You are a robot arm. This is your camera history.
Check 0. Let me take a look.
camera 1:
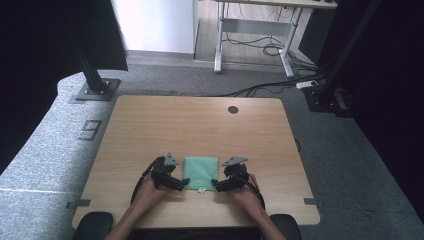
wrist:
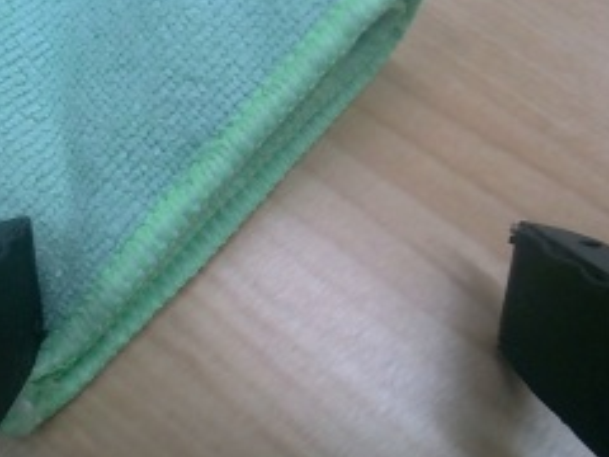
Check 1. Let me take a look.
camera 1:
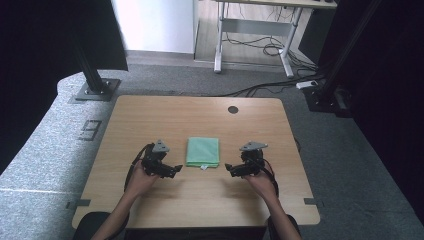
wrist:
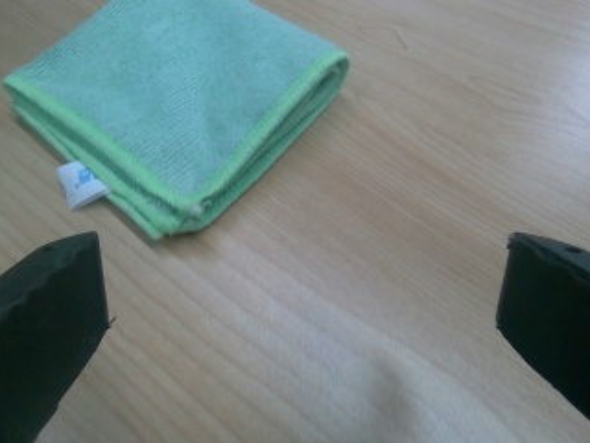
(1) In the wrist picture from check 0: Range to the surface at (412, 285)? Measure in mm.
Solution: About 110 millimeters.
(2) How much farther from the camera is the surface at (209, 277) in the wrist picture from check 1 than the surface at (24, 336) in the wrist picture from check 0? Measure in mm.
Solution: 80 millimeters.
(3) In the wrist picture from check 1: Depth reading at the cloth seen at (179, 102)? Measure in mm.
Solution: About 181 millimeters.
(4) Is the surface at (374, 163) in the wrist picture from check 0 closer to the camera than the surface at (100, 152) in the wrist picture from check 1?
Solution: Yes.
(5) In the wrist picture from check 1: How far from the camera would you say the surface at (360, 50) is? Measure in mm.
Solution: About 229 millimeters.
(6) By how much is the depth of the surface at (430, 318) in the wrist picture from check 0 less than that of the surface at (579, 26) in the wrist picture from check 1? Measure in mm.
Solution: 137 millimeters.
